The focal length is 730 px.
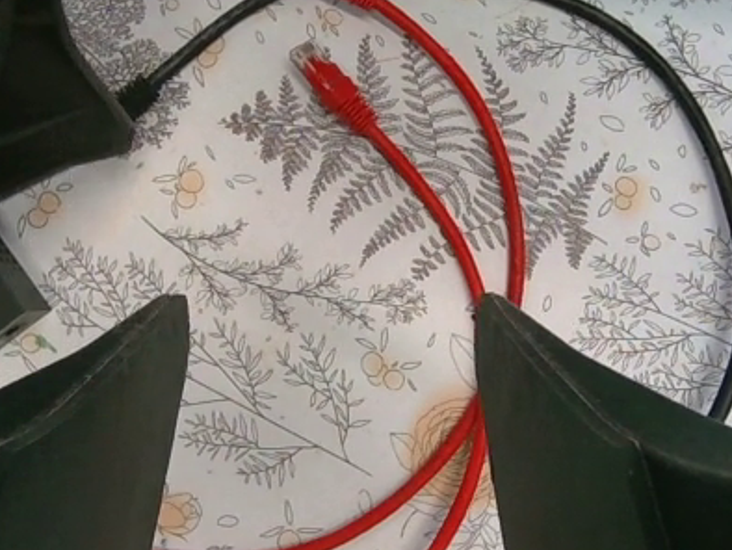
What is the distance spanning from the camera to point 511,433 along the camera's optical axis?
12.1cm

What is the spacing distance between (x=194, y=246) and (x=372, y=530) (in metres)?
0.13

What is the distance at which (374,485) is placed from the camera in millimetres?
295

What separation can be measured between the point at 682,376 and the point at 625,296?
3.8 cm

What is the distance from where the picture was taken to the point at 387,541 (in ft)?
0.97

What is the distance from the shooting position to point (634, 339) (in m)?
0.30

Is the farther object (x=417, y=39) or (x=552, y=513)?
(x=417, y=39)

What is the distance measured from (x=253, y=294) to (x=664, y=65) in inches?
7.54

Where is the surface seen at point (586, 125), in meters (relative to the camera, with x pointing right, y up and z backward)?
(0.090, 0.062, -0.299)

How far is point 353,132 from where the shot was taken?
0.979ft

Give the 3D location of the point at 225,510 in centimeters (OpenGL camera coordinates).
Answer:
(-5.6, -9.3, -29.5)

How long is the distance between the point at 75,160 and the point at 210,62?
0.262 ft

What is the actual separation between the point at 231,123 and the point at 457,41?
10.1 centimetres

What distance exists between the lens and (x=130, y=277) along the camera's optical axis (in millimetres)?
297

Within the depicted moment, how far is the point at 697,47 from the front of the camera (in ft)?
0.98

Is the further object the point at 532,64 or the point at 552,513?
the point at 532,64

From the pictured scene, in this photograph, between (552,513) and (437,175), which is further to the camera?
(437,175)

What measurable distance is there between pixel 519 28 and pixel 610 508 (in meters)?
0.26

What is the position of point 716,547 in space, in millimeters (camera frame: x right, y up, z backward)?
(26, -21, -58)

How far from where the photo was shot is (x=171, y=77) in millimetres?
299

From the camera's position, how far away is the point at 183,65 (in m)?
0.30
